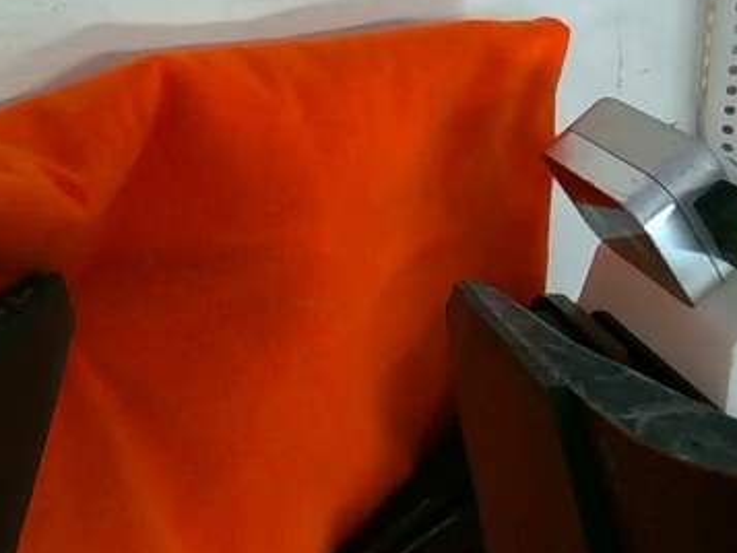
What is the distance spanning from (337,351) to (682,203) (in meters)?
0.087

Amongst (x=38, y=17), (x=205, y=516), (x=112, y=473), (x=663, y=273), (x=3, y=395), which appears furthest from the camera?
(x=663, y=273)

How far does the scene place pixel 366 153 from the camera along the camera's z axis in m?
0.190

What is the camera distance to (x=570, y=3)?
31.5 cm

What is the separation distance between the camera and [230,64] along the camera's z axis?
161 millimetres

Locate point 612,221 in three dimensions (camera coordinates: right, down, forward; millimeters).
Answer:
(60, -14, 208)

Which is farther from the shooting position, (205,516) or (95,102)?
(205,516)

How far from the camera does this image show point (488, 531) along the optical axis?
128 mm

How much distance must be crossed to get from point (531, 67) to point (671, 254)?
0.066m

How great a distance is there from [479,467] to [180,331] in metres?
0.070

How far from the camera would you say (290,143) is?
171 mm

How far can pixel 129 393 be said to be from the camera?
164mm

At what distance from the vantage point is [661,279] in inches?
8.26

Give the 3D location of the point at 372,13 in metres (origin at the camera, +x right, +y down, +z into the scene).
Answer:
(0.001, -0.072, 0.219)

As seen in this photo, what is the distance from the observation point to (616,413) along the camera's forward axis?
0.290ft

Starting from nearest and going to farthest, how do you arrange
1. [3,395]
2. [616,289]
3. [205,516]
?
[3,395] → [205,516] → [616,289]

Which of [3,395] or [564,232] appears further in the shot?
[564,232]

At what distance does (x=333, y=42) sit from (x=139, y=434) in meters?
0.098

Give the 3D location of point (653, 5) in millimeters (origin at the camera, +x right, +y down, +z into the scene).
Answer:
(133, -128, 386)

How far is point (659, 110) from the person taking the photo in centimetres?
42.3

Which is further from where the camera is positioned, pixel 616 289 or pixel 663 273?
pixel 616 289

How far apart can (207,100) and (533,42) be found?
10.9 cm

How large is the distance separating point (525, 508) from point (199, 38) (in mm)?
118
